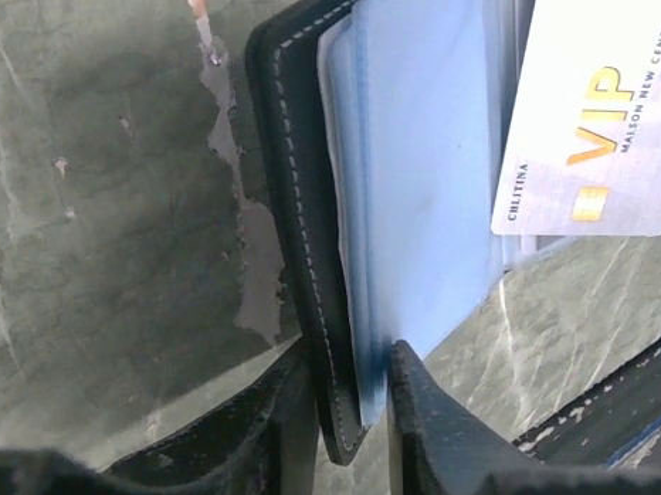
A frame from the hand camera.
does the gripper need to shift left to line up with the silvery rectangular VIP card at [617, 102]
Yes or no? No.
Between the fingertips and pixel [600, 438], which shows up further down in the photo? Pixel [600, 438].
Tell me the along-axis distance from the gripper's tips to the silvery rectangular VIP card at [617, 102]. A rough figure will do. Around 2in.
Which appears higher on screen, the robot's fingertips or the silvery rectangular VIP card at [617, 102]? The silvery rectangular VIP card at [617, 102].
